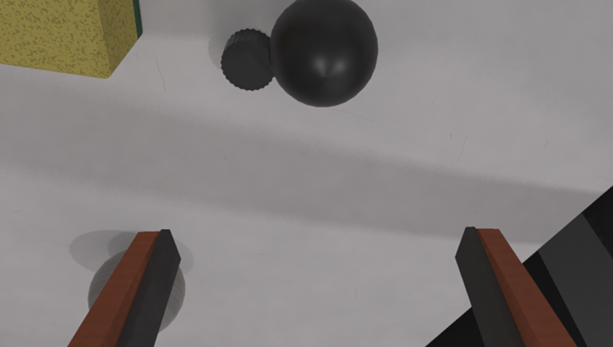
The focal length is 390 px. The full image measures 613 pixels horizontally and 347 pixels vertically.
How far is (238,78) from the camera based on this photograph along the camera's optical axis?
0.565ft

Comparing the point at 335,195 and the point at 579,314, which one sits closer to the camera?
the point at 335,195

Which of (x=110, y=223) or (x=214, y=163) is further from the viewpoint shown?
(x=110, y=223)

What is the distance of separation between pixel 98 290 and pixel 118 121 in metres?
0.11

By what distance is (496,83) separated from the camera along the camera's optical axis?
0.611 ft

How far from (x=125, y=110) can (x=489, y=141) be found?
7.56 inches

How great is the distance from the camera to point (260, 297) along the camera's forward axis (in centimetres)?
32.3

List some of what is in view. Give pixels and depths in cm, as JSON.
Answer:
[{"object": "ball", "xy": [323, 51], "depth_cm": 13.3}, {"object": "cap", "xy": [247, 60], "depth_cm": 16.6}]

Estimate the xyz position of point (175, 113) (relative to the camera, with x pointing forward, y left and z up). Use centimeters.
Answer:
(20.0, 6.7, 3.1)

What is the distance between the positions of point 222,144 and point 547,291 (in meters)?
1.33

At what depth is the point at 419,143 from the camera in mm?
211

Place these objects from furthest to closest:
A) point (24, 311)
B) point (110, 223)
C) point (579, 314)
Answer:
point (579, 314)
point (24, 311)
point (110, 223)

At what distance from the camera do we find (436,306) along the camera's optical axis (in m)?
0.33

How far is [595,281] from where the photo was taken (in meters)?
1.87

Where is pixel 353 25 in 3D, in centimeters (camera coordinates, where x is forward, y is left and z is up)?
(13.4, -1.6, 5.1)

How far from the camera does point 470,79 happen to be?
7.27 inches

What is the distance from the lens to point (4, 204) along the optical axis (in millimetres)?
247

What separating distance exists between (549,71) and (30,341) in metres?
0.48
